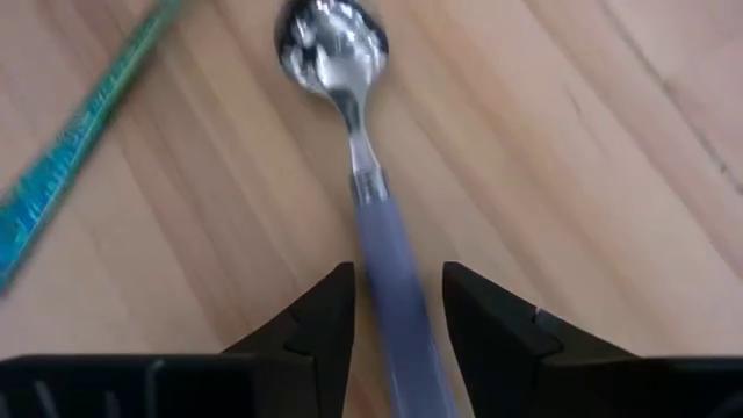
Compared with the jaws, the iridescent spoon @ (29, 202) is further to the left in the image.
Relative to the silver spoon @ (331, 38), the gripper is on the right.
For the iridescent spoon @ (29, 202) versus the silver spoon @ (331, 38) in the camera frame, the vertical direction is down.
